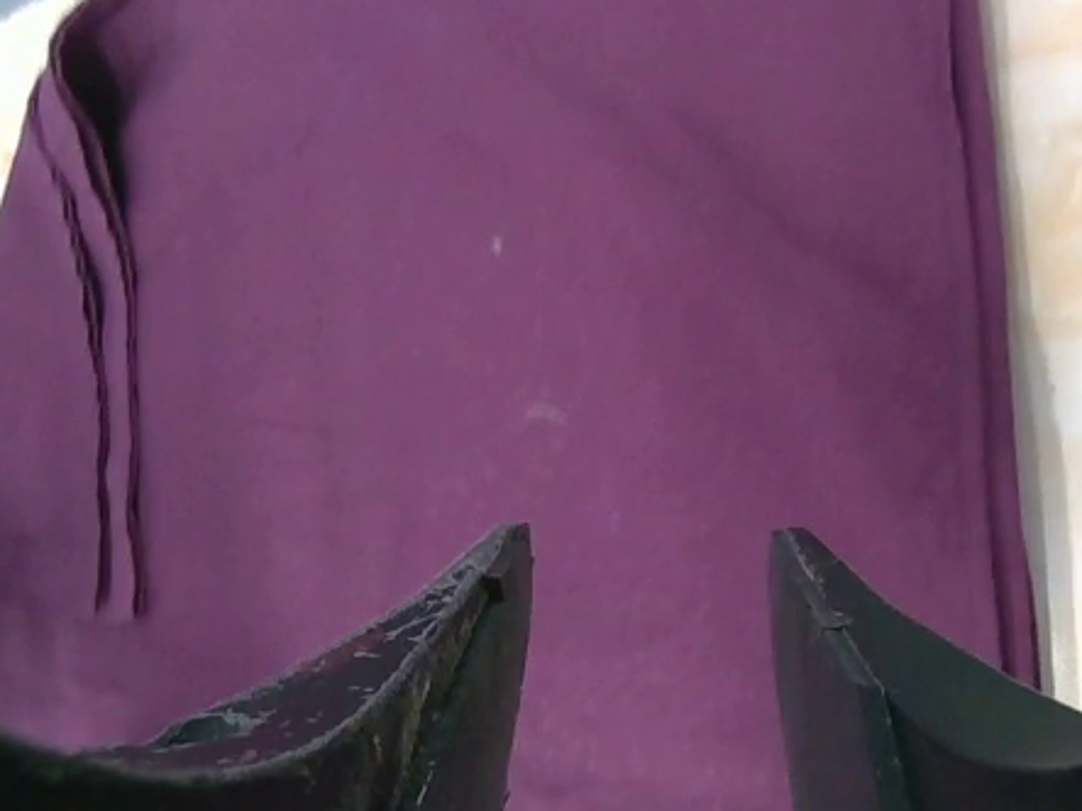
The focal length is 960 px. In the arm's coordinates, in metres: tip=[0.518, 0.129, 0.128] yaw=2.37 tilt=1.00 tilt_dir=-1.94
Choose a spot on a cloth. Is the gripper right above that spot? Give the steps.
Cloth: at (533, 177)
Where the gripper would land: (868, 501)
Offset right in the picture ≈ -0.101 m
Offset up in the picture ≈ 0.090 m
Picture right, in the arm's axes = (cos(yaw), sin(yaw)) = (cos(2.37), sin(2.37)) = (-0.717, 0.697)
Picture up, in the arm's axes = (-sin(yaw), cos(yaw)) = (-0.697, -0.717)
Move = offset right × picture right + offset up × picture up = -0.101 × (-0.717, 0.697) + 0.090 × (-0.697, -0.717) = (0.010, -0.135) m
Goal = tip + move = (0.518, 0.129) + (0.010, -0.135) = (0.528, -0.006) m
Length of the move = √(0.010² + (-0.135)²) = 0.135 m
Lined up (within 0.02 m)? 0.135 ≥ 0.02, so no
